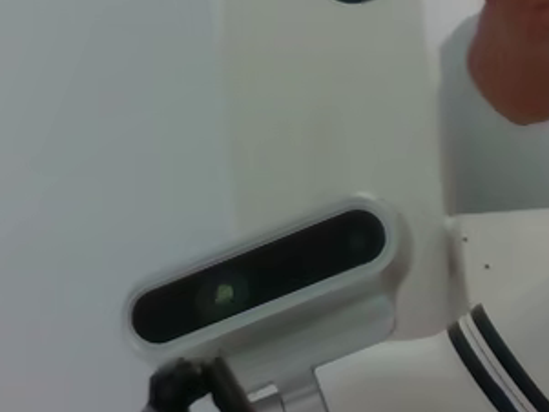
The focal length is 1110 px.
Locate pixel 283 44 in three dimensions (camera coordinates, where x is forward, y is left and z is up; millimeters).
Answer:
(1804, -16, 264)

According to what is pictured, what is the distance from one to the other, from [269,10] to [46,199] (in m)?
1.129

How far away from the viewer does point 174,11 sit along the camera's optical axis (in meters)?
0.732

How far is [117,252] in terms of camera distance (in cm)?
72.5

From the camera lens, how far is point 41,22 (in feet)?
2.398

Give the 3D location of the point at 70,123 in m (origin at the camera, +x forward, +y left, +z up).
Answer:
(0.728, 0.135, 0.055)

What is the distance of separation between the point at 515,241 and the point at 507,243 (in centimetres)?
1.1

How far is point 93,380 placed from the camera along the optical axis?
0.722m

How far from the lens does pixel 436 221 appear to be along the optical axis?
187.2cm

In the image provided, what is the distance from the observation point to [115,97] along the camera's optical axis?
72.9 centimetres

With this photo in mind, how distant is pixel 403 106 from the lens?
1.888 metres

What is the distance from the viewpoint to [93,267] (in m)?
0.724

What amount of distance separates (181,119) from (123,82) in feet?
0.152

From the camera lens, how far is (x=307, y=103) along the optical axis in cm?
180.9

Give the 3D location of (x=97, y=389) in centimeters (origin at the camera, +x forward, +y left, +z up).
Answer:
(72.1, 11.4, -11.8)

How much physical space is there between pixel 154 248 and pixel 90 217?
1.84 inches

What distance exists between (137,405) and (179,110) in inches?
7.61

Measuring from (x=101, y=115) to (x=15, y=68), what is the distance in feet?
0.218
